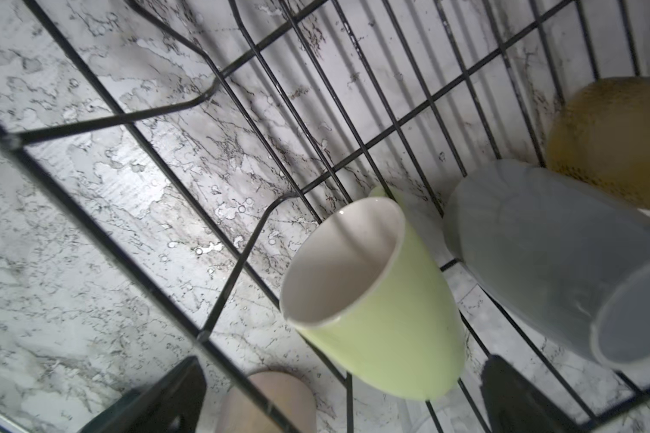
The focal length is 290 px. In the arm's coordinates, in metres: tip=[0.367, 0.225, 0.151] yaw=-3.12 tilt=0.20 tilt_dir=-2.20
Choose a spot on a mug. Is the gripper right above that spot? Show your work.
Mug: at (564, 253)
Going straight down, the gripper lands at: (328, 310)
Offset right in the picture ≈ 0.102 m
Offset up in the picture ≈ 0.023 m
Picture right, in the arm's axes = (cos(yaw), sin(yaw)) = (cos(-3.12), sin(-3.12)) = (-1.000, -0.022)
Picture up, in the arm's axes = (-sin(yaw), cos(yaw)) = (0.022, -1.000)
Move = offset right × picture right + offset up × picture up = 0.102 × (-1.000, -0.022) + 0.023 × (0.022, -1.000) = (-0.101, -0.025) m
Goal = tip + move = (0.367, 0.225) + (-0.101, -0.025) = (0.266, 0.200) m
Distance to move = √((-0.101)² + (-0.025)²) = 0.104 m
Lined up (within 0.02 m)? 0.104 ≥ 0.02, so no
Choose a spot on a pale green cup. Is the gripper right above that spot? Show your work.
Pale green cup: at (366, 299)
Going straight down, the gripper lands at: (328, 310)
Offset right in the picture ≈ 0.016 m
Offset up in the picture ≈ 0.006 m
Picture right, in the arm's axes = (cos(yaw), sin(yaw)) = (cos(-3.12), sin(-3.12)) = (-1.000, -0.022)
Picture up, in the arm's axes = (-sin(yaw), cos(yaw)) = (0.022, -1.000)
Move = offset right × picture right + offset up × picture up = 0.016 × (-1.000, -0.022) + 0.006 × (0.022, -1.000) = (-0.016, -0.006) m
Goal = tip + move = (0.367, 0.225) + (-0.016, -0.006) = (0.351, 0.219) m
Distance to move = √((-0.016)² + (-0.006)²) = 0.017 m
Lined up (within 0.02 m)? 0.017 < 0.02, so yes
